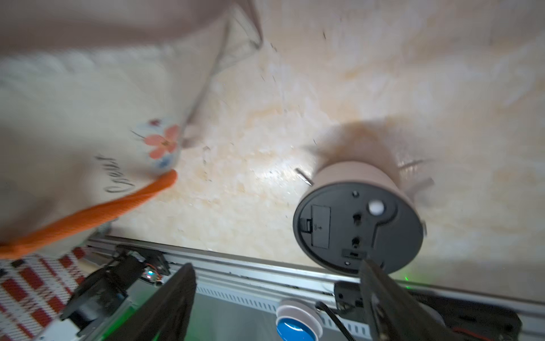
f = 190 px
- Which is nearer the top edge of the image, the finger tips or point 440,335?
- the finger tips
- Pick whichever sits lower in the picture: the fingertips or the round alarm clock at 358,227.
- the fingertips
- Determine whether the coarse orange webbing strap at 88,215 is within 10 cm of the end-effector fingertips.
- no
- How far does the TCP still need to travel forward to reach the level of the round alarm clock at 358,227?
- ~7.1 cm
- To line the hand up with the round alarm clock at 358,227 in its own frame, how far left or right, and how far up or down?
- right 7.6 cm, down 3.5 cm
